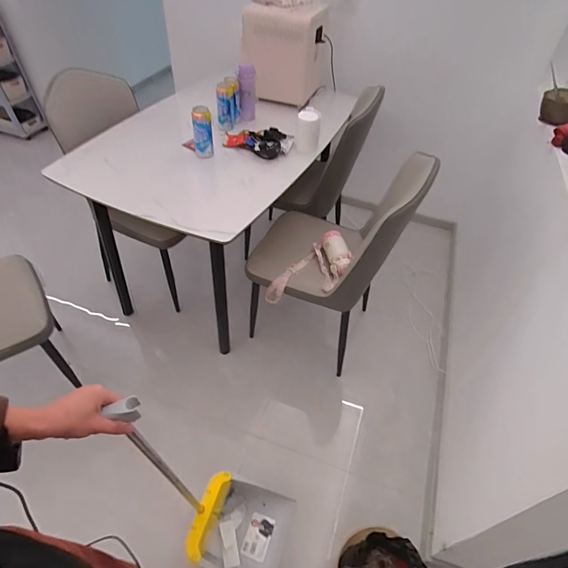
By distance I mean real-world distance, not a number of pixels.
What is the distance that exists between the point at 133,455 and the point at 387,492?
0.926 m

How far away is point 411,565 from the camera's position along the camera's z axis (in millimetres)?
996

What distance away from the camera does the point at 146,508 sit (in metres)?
1.343

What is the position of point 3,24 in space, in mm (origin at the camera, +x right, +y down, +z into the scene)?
(-1515, -1404, 2065)

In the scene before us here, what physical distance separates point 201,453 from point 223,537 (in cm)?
38.7

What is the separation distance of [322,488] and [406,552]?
14.59 inches

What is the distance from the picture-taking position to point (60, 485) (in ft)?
4.356

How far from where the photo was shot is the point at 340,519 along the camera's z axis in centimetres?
137.6

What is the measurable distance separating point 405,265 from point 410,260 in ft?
0.245

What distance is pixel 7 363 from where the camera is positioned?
114.9cm

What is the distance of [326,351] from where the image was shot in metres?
1.759

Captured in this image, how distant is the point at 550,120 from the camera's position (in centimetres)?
128.0

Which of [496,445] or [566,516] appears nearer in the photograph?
[566,516]

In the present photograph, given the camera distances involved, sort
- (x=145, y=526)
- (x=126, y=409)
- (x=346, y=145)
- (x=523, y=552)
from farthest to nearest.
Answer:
(x=346, y=145), (x=145, y=526), (x=523, y=552), (x=126, y=409)

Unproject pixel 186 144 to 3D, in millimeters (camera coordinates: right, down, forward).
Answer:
(-355, -510, 1397)

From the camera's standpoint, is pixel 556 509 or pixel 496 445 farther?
pixel 496 445

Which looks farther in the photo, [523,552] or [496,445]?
[496,445]

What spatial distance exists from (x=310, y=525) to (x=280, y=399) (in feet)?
1.705

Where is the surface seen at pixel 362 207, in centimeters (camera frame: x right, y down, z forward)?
(46.4, -45.4, 226.9)

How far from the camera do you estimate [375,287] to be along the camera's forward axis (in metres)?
1.854

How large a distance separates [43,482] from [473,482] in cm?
140.6

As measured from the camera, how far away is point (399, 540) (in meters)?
1.043

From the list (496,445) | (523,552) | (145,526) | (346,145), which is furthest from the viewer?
(346,145)
